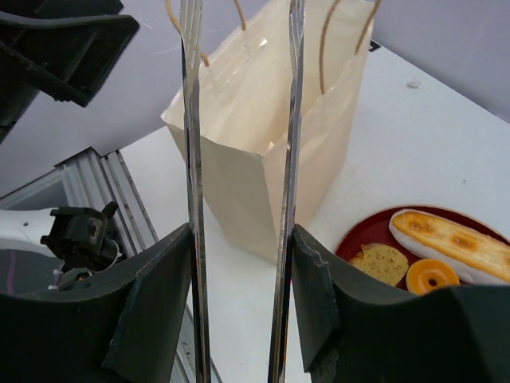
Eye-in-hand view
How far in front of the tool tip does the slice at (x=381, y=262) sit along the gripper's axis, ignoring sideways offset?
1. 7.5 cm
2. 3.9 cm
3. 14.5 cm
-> 3
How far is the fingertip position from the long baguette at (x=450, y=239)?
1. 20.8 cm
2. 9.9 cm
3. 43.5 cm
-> 3
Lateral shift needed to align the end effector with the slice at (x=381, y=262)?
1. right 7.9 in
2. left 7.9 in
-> 1
